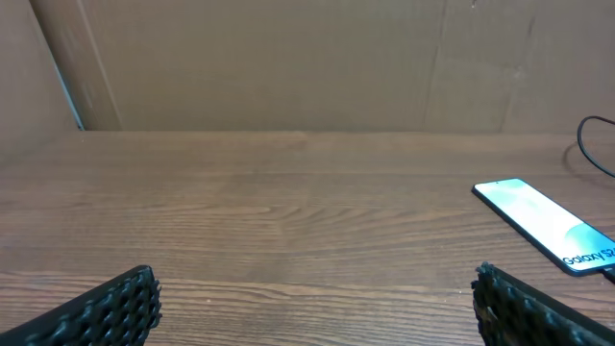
Quick one: lateral offset from the jaws to the phone? I need it in inches. Measured sideways from the fingers, the position of the phone is 11.0 inches right.
How far does the hand have to reach forward to get level with the phone? I need it in inches. Moving straight along its axis, the tool tip reaches the level of the phone after 7.1 inches.
